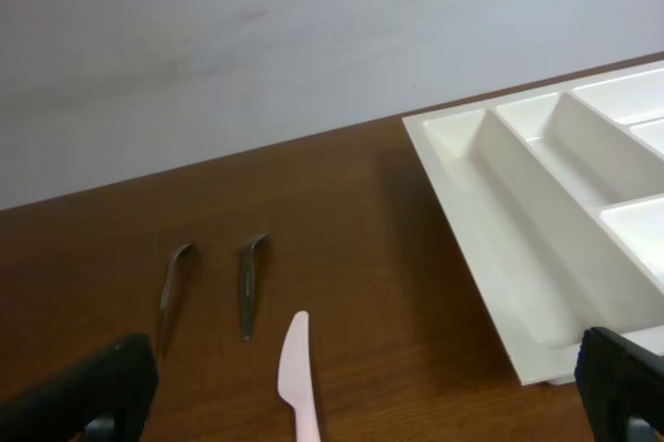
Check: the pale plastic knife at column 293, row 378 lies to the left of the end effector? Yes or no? yes
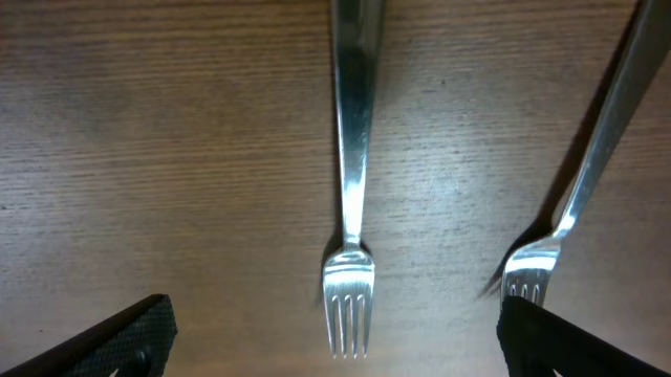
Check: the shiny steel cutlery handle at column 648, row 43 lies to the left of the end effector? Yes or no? no
